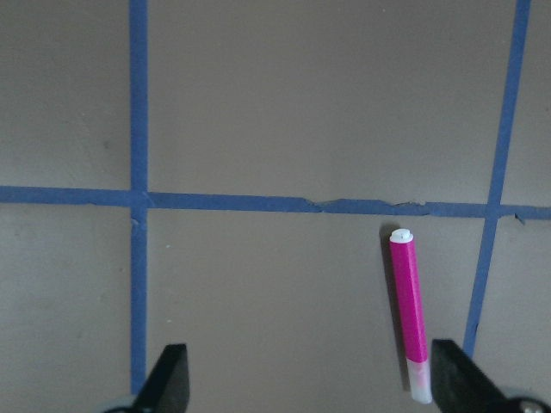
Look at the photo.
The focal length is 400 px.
Relative to where the gripper currently aims, the pink pen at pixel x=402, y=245 lies 0.070 m right and 0.024 m up.
In the pointing direction, the distance still to close between the jaws and the pink pen is 0.104 m.
